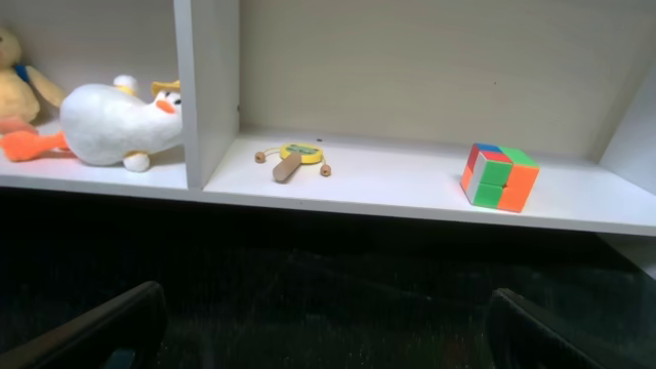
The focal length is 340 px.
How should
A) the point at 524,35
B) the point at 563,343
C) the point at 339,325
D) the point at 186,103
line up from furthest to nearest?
the point at 524,35
the point at 339,325
the point at 186,103
the point at 563,343

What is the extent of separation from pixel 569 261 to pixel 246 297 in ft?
1.282

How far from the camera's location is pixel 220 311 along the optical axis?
29.4cm

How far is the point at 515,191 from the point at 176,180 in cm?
31.8

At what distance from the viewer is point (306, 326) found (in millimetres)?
290

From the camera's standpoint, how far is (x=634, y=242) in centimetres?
43.6

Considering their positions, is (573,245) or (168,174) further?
(573,245)

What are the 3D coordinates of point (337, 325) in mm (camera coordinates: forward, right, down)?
(295, 10, 121)

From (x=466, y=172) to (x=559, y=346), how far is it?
30.8 cm

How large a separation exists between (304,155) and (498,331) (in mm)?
304

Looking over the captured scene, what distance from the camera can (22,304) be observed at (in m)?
0.280

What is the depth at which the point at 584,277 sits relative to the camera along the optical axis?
39.1 cm

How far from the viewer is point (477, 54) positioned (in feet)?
1.443

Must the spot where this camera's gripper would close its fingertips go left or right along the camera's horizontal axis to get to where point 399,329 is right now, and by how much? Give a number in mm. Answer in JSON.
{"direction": "right", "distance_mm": 65}

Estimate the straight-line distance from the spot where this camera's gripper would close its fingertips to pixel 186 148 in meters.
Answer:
0.227

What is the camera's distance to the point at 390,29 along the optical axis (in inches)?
16.65

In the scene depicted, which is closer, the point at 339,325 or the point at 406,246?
the point at 339,325

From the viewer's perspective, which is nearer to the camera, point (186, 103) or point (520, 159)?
point (186, 103)

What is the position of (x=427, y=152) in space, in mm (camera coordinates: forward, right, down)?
(454, 138, -48)

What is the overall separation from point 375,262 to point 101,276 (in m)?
0.274

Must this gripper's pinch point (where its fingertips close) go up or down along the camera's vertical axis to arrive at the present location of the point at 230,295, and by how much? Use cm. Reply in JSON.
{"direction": "down", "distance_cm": 7.0}

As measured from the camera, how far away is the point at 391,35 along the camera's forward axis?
1.398ft

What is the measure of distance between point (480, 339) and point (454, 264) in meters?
0.101

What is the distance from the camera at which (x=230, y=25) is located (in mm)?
361

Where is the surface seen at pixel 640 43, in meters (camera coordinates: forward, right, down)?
(0.439, 0.412, -0.189)

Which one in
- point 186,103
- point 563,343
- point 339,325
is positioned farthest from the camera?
point 339,325

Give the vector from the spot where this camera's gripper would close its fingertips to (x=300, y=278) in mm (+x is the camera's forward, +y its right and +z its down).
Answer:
(242, -26, 62)
